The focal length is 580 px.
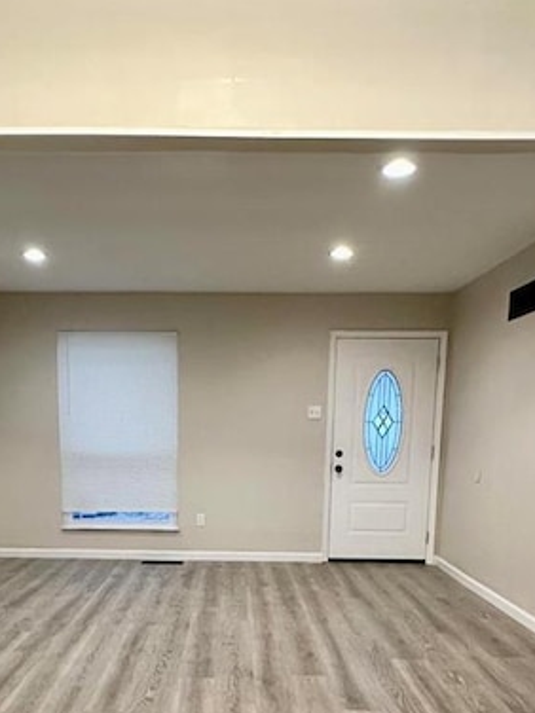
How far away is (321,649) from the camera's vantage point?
3083 millimetres

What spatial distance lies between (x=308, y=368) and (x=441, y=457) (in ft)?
4.89

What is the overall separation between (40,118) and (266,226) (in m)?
2.22

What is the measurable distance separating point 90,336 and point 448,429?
134 inches

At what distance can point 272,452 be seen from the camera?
555cm

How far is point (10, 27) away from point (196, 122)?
0.59 m

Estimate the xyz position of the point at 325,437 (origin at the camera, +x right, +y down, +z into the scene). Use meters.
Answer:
(0.53, 0.84, 5.61)

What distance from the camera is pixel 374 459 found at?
5.58 m

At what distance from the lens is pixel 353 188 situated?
135 inches

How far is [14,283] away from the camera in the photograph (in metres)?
5.23

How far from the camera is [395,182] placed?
3.37 m

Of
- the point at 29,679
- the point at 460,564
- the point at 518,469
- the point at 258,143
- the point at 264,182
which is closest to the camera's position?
the point at 258,143

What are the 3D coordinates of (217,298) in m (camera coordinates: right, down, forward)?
(-0.49, -0.41, 5.72)

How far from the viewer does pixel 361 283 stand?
545cm

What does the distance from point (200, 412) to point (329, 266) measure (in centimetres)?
171

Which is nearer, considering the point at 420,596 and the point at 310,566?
the point at 420,596

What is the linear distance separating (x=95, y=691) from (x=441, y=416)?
4.15 metres

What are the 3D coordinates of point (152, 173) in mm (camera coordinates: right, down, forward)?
(-570, -786, 3132)

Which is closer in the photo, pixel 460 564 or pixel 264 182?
pixel 264 182

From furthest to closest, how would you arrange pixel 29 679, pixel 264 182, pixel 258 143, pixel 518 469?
pixel 518 469 > pixel 264 182 > pixel 29 679 > pixel 258 143

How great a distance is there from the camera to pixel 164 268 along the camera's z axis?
4846 millimetres

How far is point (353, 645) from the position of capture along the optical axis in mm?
3156

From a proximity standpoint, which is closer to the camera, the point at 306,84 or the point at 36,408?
the point at 306,84
